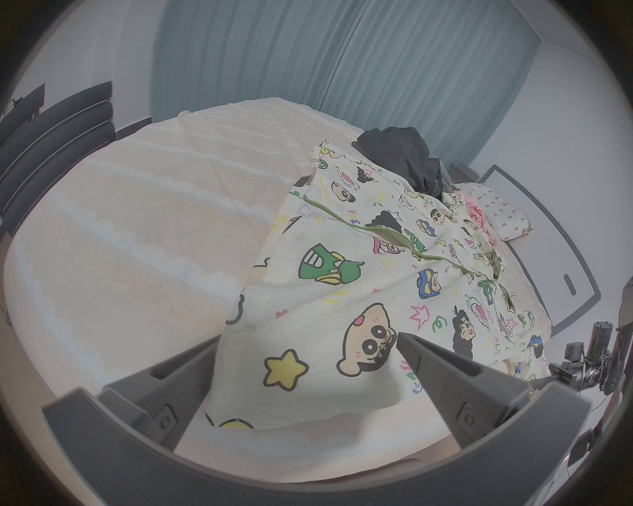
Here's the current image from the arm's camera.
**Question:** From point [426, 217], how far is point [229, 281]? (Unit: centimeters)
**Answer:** about 35.7 centimeters

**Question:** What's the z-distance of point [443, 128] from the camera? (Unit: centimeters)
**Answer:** about 116.2 centimeters

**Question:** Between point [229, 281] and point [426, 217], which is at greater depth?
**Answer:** point [426, 217]

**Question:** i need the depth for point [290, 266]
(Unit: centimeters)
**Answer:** about 12.1 centimeters

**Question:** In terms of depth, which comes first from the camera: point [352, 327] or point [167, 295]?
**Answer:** point [167, 295]

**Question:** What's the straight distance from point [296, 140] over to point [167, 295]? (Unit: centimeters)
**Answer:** about 36.5 centimeters

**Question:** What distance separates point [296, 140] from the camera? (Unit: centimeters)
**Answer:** about 32.5 centimeters

